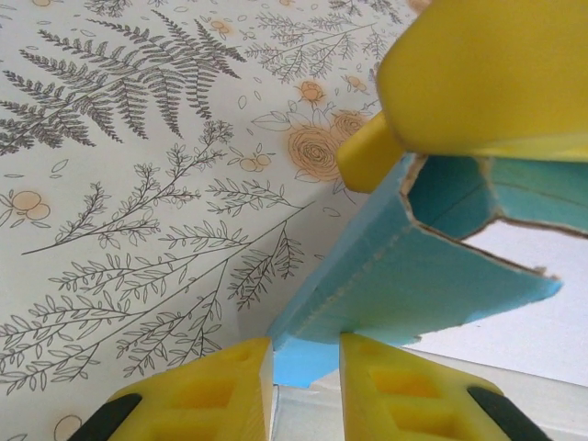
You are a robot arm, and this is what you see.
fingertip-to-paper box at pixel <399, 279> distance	4.0 cm
